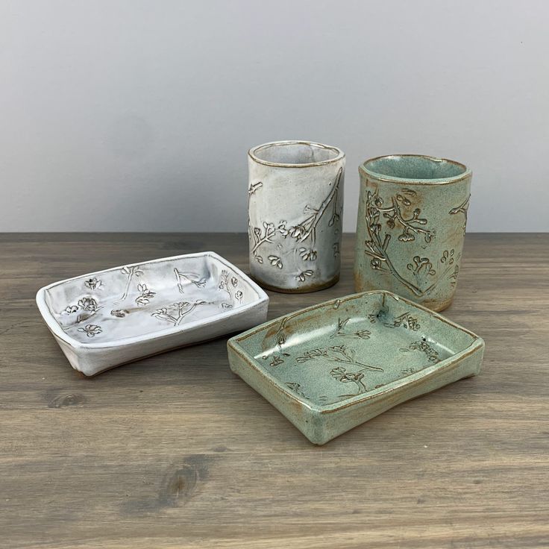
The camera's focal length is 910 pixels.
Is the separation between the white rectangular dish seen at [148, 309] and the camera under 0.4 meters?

no

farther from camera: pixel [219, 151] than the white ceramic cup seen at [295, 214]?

yes

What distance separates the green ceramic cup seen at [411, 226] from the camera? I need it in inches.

around 22.4 inches

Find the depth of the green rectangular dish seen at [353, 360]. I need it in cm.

around 54.7 centimeters

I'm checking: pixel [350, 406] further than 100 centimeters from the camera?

no

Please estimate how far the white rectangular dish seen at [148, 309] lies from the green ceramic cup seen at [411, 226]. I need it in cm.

around 18.1 centimeters

